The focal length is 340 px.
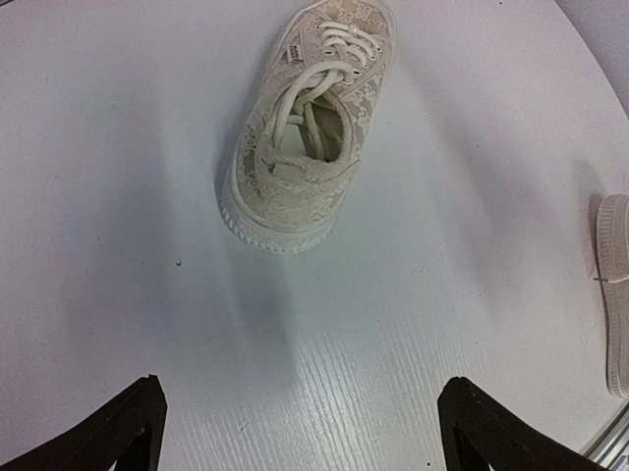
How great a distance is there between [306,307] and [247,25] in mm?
258

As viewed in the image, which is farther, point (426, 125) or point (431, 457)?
point (426, 125)

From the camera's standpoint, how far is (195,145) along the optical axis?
0.769 ft

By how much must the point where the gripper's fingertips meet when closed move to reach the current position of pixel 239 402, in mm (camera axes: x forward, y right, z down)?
(103, -44, 62)

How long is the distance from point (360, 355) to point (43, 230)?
0.25 metres

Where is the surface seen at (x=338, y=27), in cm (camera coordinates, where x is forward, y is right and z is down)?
(22.0, 2.4, -15.2)

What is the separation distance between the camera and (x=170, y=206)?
0.22 m

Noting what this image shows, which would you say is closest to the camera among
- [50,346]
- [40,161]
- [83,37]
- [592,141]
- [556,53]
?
[50,346]

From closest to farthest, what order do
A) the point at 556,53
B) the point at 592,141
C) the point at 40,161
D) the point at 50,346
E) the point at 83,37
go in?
the point at 50,346
the point at 40,161
the point at 83,37
the point at 592,141
the point at 556,53

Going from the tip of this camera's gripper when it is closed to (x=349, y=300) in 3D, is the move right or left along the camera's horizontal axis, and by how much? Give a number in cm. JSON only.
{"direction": "right", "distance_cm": 3.0}

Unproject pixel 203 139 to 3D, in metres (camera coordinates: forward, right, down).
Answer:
(0.237, -0.076, -0.067)

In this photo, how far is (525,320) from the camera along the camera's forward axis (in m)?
0.25

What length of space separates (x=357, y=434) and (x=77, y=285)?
0.22 metres

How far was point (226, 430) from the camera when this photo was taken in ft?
0.62

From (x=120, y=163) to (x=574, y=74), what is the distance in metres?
0.63

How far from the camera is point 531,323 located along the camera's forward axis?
0.25 metres

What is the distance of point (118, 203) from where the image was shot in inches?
8.40

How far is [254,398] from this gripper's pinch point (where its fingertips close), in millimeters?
126

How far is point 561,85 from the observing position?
360 mm

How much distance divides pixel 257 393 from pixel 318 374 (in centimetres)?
4.3

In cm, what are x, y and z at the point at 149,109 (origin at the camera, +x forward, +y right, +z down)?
(23.5, -12.4, -9.6)

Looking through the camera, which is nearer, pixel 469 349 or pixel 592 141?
pixel 469 349

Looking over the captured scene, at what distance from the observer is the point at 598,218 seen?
293 mm

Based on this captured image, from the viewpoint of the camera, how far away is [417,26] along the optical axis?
0.32 metres

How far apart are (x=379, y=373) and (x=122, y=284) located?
189 mm

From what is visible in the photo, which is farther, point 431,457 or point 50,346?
point 431,457

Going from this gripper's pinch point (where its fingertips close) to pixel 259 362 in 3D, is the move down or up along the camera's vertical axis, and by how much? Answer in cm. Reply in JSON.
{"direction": "down", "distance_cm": 3.5}
